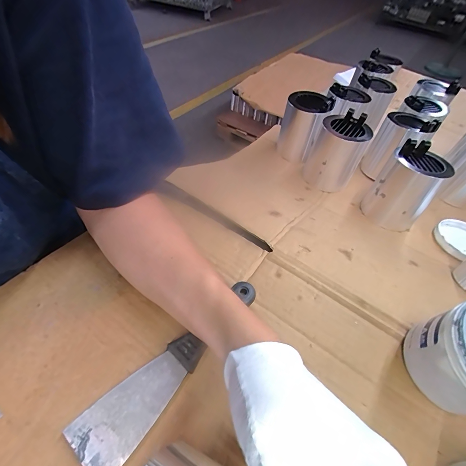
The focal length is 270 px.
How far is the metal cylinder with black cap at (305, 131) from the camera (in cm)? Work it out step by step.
Edge pixels: (316, 92), (283, 158)
Physical size ≈ 15.0 cm
Apparent size = sqrt((316 - 283)^2 + (158 - 92)^2) = 74 px
Distance from the camera = focal length * physical size / apparent size = 270 * 15.0 / 74 = 54.7 cm
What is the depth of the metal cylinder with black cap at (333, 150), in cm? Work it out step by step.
Edge pixels: (352, 109), (318, 189)
Physical size ≈ 16.0 cm
Apparent size = sqrt((352 - 318)^2 + (189 - 109)^2) = 87 px
Distance from the camera = focal length * physical size / apparent size = 270 * 16.0 / 87 = 49.7 cm
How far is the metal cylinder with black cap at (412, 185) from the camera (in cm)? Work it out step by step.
Edge pixels: (430, 142), (368, 218)
Physical size ≈ 16.1 cm
Apparent size = sqrt((430 - 368)^2 + (218 - 142)^2) = 98 px
Distance from the camera = focal length * physical size / apparent size = 270 * 16.1 / 98 = 44.4 cm
